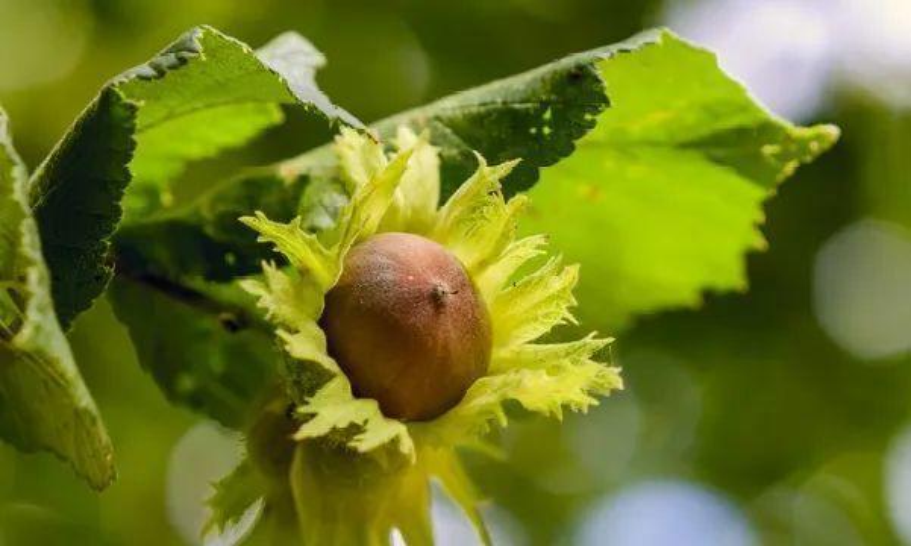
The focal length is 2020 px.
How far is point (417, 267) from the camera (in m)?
0.195
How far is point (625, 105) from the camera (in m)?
0.235
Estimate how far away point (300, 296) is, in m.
0.193
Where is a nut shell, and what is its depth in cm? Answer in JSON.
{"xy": [406, 325], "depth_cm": 19.2}
